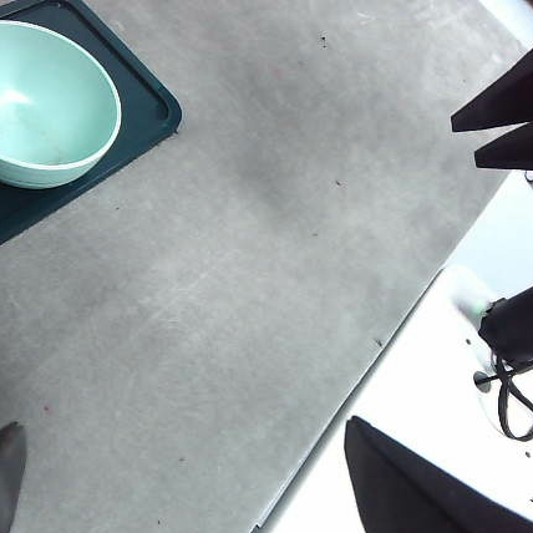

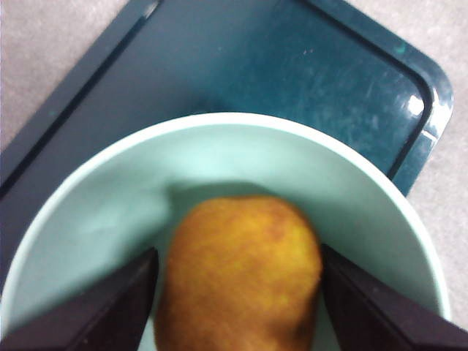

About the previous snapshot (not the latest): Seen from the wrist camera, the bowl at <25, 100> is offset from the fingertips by 0.12 m left.
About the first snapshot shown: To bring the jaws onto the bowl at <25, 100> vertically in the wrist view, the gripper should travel 0.06 m up.
